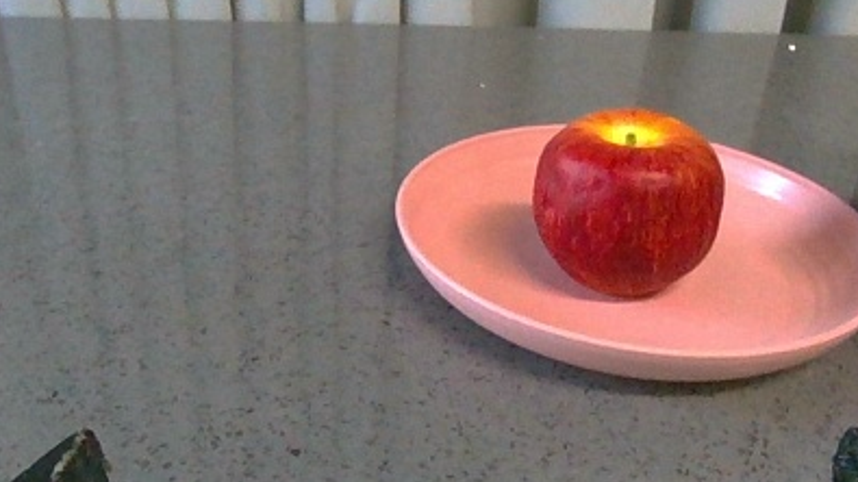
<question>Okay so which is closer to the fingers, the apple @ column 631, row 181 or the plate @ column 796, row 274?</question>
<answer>The apple.</answer>
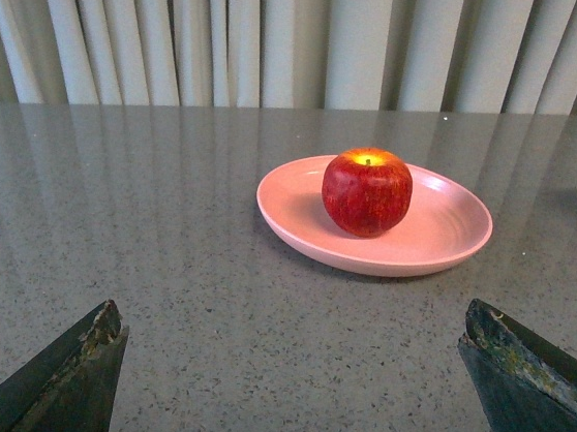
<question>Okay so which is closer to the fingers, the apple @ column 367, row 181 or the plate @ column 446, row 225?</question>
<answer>The apple.</answer>
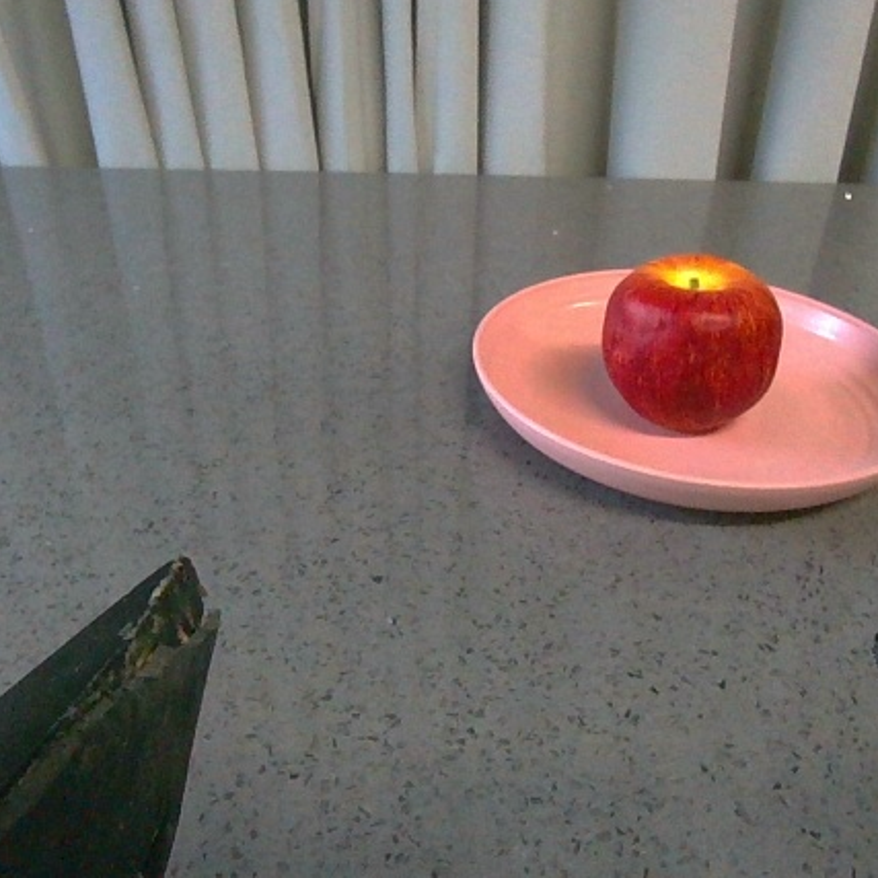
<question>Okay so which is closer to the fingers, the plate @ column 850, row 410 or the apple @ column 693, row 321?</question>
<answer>The apple.</answer>
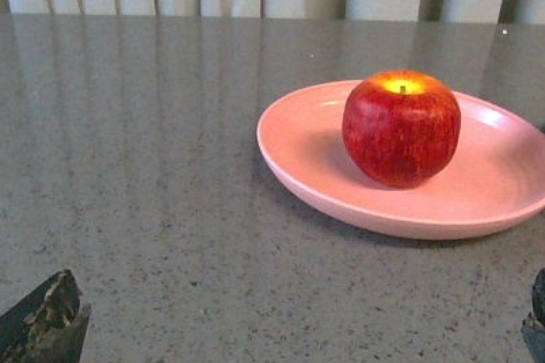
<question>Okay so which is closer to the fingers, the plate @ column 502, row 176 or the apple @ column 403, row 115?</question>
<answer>The apple.</answer>
